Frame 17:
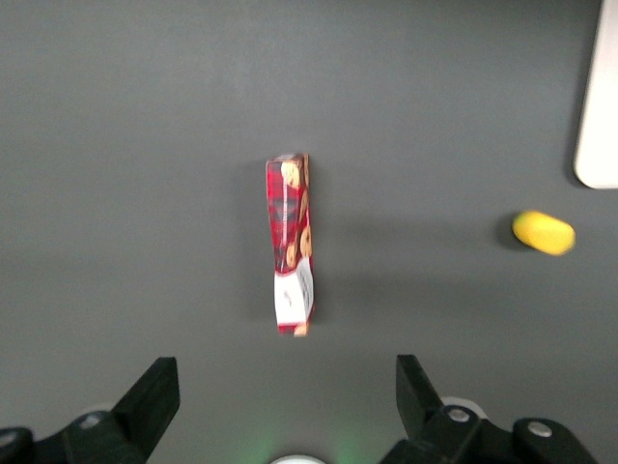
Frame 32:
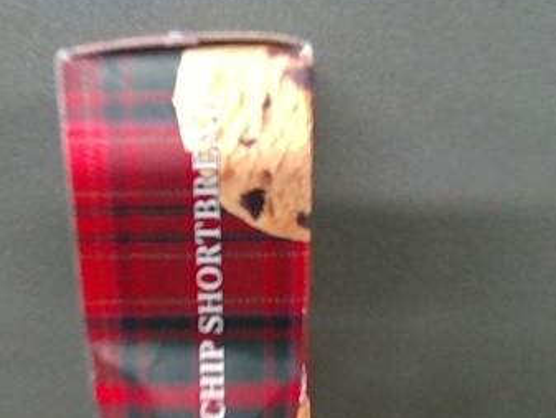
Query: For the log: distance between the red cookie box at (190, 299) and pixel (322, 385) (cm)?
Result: around 9.3 cm
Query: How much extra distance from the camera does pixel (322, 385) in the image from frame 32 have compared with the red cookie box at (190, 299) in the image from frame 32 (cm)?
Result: around 7.8 cm
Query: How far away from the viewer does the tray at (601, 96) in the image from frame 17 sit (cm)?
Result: around 46.6 cm
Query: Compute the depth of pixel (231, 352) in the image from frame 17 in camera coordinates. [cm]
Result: around 60.0 cm
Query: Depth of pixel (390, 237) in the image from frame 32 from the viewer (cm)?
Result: around 19.1 cm
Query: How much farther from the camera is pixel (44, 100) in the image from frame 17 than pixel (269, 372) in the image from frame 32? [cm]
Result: 36.3 cm
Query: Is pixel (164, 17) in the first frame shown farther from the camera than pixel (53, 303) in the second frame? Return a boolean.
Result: true
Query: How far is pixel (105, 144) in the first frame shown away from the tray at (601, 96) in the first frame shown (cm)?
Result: around 64.3 cm
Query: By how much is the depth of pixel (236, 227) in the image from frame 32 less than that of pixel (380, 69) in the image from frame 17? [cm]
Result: 34.9 cm
